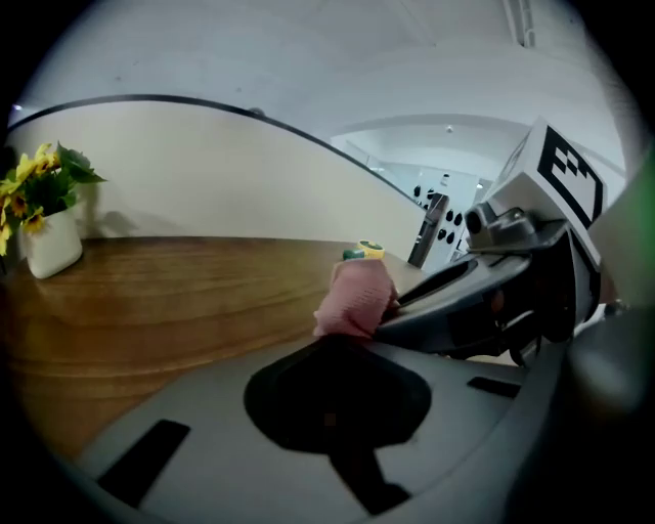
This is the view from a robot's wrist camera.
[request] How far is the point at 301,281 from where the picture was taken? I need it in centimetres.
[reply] ~23.5 centimetres.
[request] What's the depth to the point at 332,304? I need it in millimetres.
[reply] ~90 millimetres.
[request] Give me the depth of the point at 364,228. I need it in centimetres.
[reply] ~58.9 centimetres.
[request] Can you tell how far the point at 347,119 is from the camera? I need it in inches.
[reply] ~80.5 inches.
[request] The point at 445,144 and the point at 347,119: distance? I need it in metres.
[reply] ~2.231 metres.
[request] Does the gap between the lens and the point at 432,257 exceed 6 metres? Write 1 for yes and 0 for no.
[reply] 0
